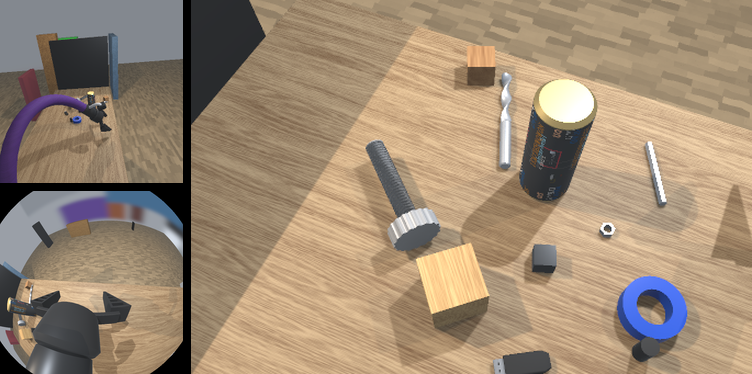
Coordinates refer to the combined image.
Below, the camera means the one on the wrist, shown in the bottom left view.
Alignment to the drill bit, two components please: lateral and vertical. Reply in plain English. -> The offset is 28.4cm left and 6.5cm down.
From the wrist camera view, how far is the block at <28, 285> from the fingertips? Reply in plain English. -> I'd put it at 33.2cm.
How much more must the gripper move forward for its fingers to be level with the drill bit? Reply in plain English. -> Around 7.6cm forward.
